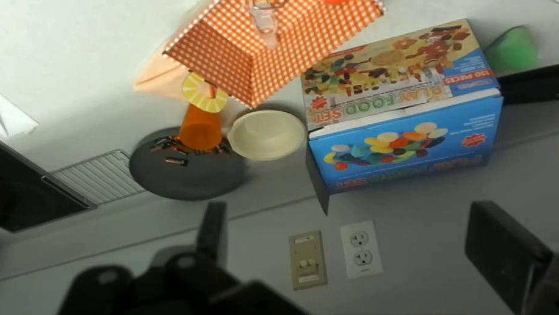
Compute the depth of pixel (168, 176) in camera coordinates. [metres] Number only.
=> 1.01
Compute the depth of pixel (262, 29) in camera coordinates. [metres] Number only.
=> 0.72
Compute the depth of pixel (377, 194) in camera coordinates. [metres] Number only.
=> 0.90
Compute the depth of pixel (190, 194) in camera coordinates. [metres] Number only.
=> 1.04
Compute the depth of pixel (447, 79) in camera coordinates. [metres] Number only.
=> 0.68
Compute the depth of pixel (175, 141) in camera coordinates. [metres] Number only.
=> 0.92
